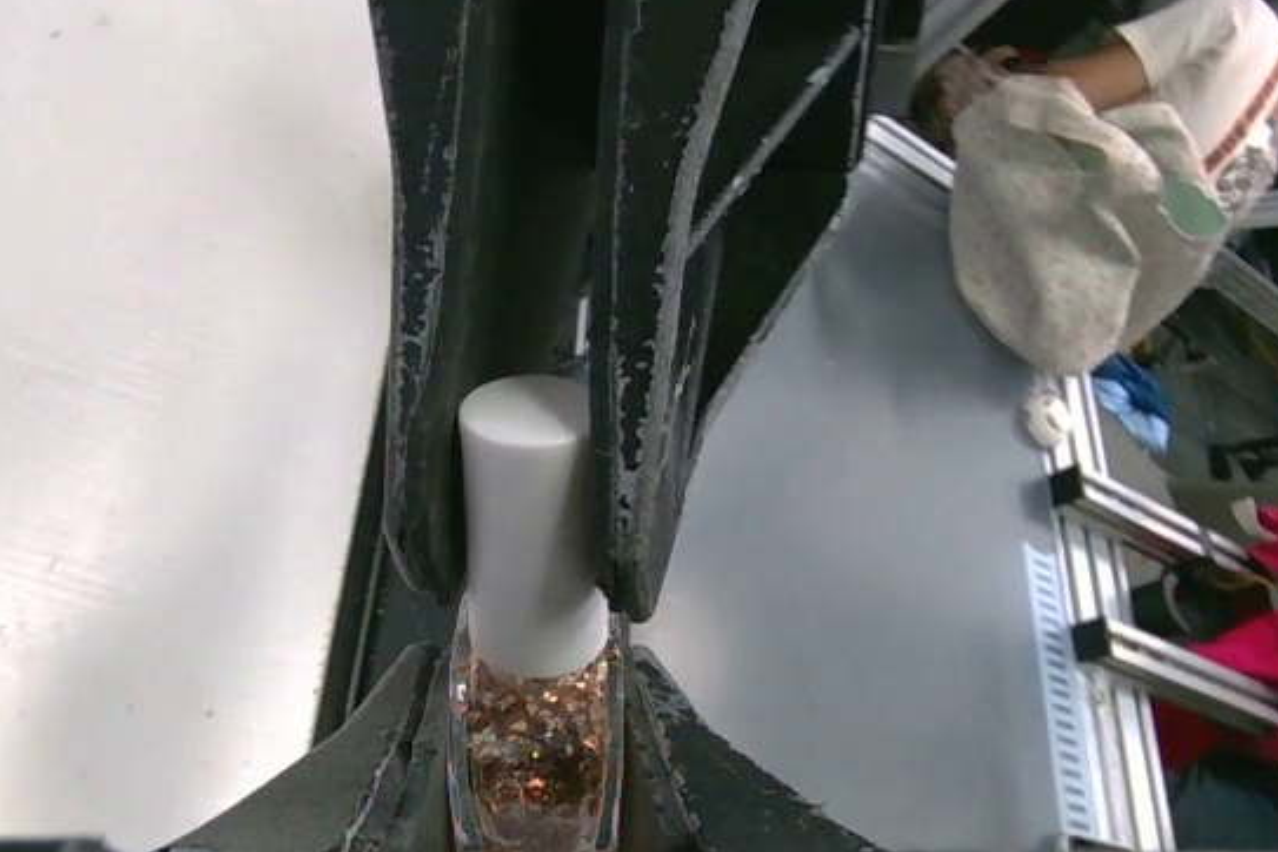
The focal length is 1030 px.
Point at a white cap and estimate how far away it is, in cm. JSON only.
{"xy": [521, 417], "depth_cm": 10.3}
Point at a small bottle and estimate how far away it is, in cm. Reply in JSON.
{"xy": [535, 657], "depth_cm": 11.5}
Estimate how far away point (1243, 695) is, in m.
0.772
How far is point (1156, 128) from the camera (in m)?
0.696
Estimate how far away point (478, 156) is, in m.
0.102
